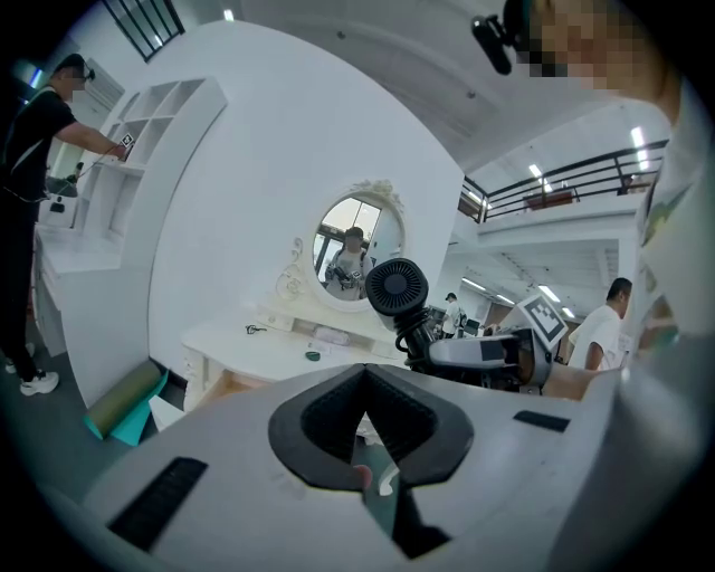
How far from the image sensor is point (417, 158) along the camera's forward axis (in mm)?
853

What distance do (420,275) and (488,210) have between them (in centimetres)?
422.6

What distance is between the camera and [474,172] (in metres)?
3.405

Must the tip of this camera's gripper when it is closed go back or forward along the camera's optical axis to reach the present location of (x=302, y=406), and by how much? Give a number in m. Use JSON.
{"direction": "back", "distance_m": 0.049}

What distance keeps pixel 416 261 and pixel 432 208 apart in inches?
13.88

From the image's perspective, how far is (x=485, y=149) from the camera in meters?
2.645

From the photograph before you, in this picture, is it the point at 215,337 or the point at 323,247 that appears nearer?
the point at 215,337

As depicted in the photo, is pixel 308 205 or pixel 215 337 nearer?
pixel 215 337

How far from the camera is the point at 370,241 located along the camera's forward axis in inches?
35.19

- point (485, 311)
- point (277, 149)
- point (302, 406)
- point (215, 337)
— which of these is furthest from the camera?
point (485, 311)

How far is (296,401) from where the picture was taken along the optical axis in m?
0.063

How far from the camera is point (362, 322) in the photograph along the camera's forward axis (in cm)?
86.3

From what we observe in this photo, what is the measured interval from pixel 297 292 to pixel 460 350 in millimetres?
762

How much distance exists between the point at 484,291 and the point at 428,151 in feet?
18.010

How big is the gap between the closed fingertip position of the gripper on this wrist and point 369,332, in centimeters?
71.7

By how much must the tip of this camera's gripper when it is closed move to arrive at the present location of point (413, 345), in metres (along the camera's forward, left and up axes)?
(0.069, -0.053, -0.016)

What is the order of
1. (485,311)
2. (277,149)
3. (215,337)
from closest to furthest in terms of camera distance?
1. (215,337)
2. (277,149)
3. (485,311)

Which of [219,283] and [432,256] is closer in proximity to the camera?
[219,283]

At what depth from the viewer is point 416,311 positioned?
17.6 cm

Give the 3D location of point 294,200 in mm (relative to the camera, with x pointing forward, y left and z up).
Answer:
(752, 323, 413)

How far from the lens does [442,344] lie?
15.1 cm

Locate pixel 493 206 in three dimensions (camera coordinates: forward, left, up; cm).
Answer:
(296.9, -296.1, 173.6)

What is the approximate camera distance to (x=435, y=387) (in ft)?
0.243

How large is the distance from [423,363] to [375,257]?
78.1cm

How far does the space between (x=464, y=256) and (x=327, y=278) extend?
14.667ft

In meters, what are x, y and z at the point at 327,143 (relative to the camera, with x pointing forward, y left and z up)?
(0.729, 0.169, 0.743)

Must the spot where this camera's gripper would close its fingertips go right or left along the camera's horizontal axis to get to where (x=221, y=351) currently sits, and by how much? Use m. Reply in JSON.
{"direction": "left", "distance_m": 0.414}
